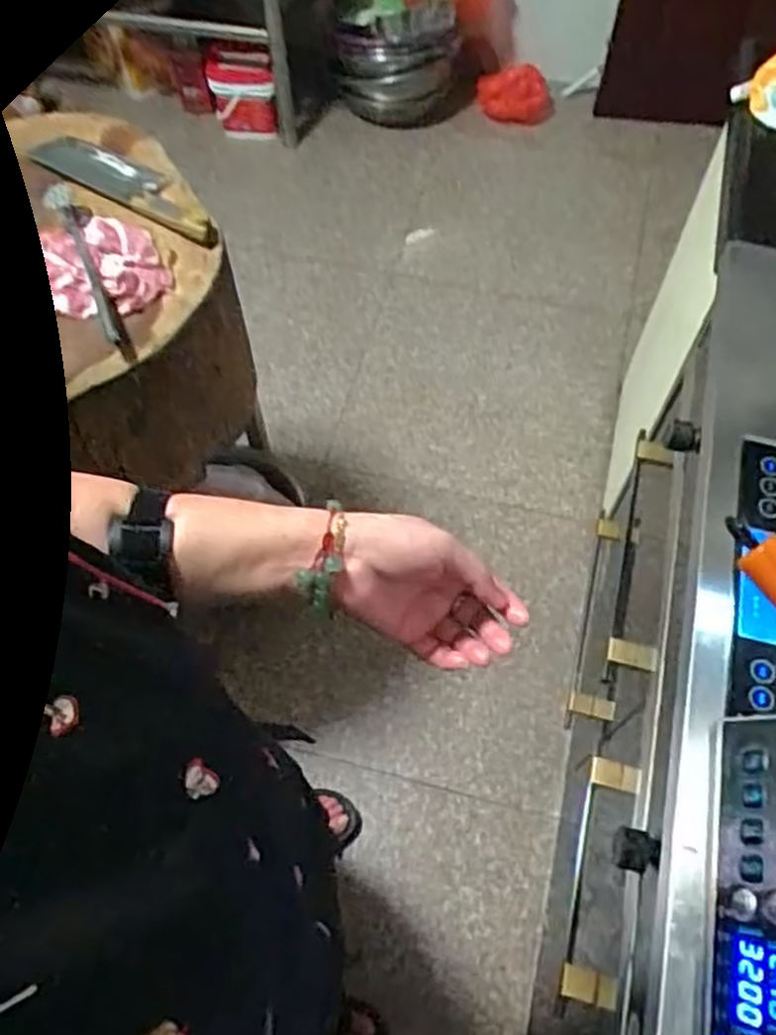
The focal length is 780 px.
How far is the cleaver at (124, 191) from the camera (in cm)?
97.8
